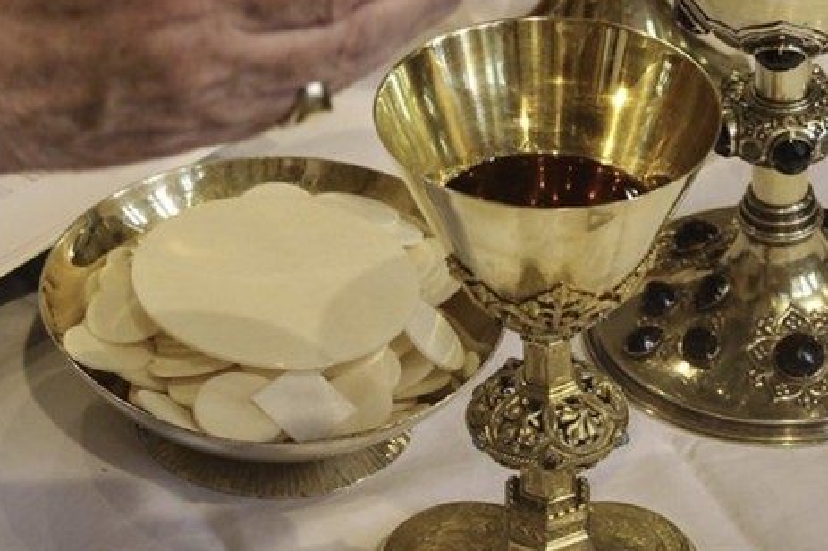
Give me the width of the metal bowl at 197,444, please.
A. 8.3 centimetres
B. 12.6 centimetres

B

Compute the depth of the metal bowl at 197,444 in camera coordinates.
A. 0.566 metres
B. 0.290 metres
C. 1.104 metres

C

